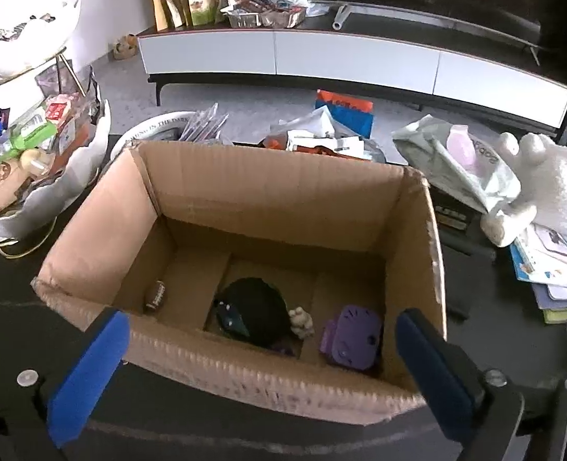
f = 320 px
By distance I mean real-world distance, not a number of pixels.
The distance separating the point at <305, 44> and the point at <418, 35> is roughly 47 centimetres.
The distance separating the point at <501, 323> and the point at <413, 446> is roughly 16 centimetres.
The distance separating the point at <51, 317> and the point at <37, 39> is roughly 34 centimetres.
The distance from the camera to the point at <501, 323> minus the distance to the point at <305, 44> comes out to -80 centimetres.
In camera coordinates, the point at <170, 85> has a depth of 164 centimetres.
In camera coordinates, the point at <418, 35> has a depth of 102 centimetres.
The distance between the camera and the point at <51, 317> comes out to 29 centimetres.
